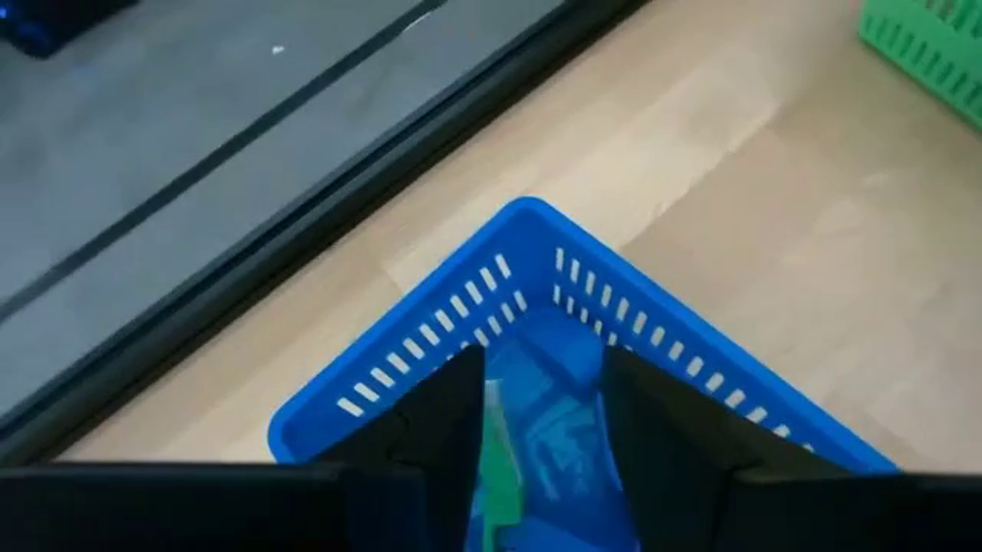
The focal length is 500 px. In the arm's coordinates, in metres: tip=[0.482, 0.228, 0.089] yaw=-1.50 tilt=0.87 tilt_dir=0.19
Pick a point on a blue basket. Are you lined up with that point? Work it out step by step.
Blue basket: at (675, 353)
Going straight down, the gripper lands at: (555, 445)
Error right in the picture ≈ 0.041 m
Error up in the picture ≈ 0.020 m
Picture right, in the arm's axes = (cos(yaw), sin(yaw)) = (cos(-1.50), sin(-1.50)) = (0.071, -0.997)
Picture up, in the arm's axes = (-sin(yaw), cos(yaw)) = (0.997, 0.071)
Move = error right · picture right + error up · picture up = 0.041 · (0.071, -0.997) + 0.020 · (0.997, 0.071) = (0.023, -0.039) m
Target = tip + move = (0.482, 0.228) + (0.023, -0.039) = (0.505, 0.189) m
Length of the move = √(0.023² + (-0.039)²) = 0.045 m
Lined up (within 0.02 m)? 0.045 ≥ 0.02, so no
